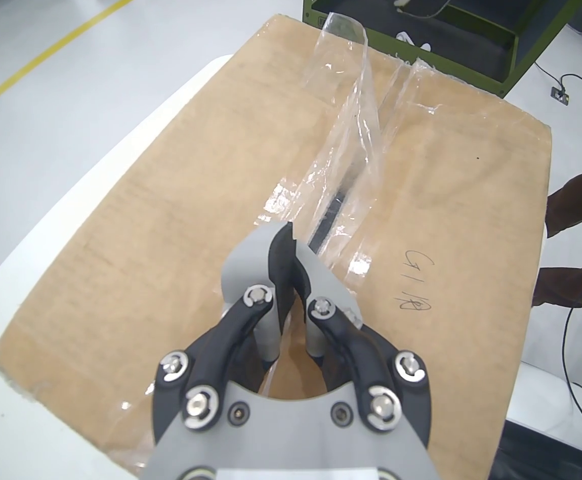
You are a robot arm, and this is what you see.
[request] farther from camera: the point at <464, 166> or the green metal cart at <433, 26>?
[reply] the green metal cart at <433, 26>
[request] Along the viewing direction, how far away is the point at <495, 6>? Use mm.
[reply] 755 millimetres
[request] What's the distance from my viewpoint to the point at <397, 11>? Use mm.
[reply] 853 millimetres
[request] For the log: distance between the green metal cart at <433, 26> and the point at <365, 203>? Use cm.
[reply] 112.5 centimetres
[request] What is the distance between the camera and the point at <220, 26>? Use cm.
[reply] 147.0 centimetres
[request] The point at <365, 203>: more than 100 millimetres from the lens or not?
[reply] yes
